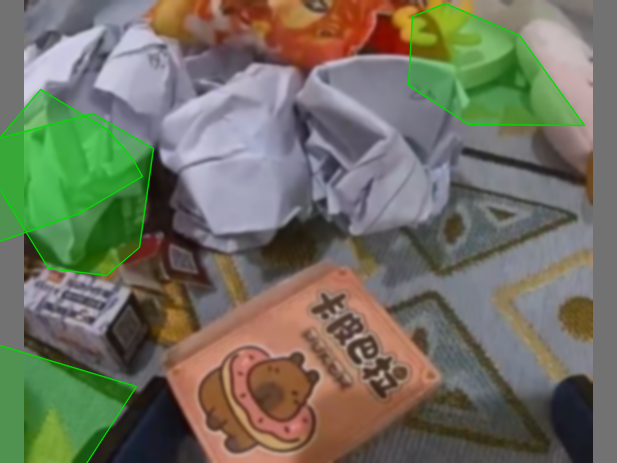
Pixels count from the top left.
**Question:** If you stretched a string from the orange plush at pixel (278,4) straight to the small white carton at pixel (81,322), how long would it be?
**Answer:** I'd say 0.111m.

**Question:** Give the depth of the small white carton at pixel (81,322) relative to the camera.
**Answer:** 0.116m or so.

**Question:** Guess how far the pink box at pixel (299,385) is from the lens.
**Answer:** Close to 0.100m.

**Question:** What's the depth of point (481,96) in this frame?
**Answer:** Approximately 0.177m.

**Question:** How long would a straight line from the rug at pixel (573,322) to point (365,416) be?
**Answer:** About 0.067m.

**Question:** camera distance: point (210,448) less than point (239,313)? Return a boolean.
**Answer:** true

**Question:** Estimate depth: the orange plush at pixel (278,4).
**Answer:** It's roughly 0.120m from the lens.

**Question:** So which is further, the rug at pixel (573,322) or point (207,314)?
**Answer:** Point (207,314).

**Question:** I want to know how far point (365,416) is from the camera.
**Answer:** Point (365,416) sits about 0.094m away.

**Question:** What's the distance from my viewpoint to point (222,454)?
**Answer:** Maybe 0.092m.

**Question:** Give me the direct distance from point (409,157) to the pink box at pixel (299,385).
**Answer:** Just about 0.064m.

